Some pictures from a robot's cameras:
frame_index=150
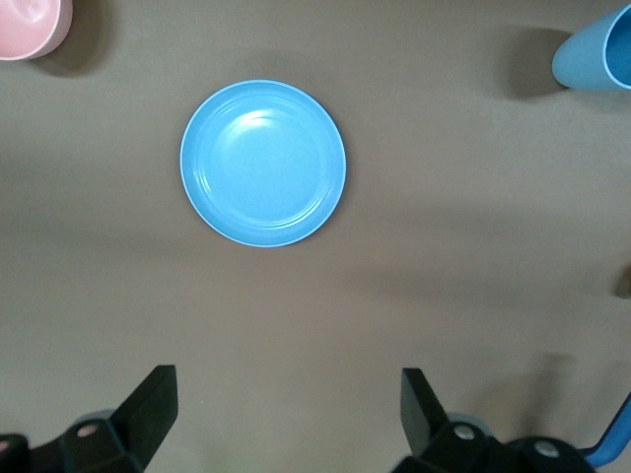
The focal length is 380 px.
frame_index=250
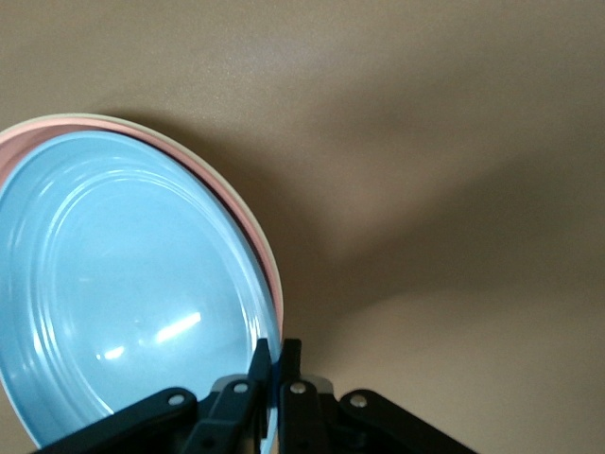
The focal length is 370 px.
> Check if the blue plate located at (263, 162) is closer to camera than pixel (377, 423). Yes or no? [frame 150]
yes
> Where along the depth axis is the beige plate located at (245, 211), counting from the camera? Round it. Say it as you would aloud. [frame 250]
sixteen centimetres
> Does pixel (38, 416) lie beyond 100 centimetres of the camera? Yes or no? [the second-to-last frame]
no
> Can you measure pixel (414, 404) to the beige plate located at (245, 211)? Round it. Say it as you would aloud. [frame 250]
seventeen centimetres
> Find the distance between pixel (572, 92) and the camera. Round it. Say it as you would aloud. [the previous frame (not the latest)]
forty-four centimetres
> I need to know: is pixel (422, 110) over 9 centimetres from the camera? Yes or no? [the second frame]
yes
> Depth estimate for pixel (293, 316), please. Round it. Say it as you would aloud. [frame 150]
fifty-three centimetres
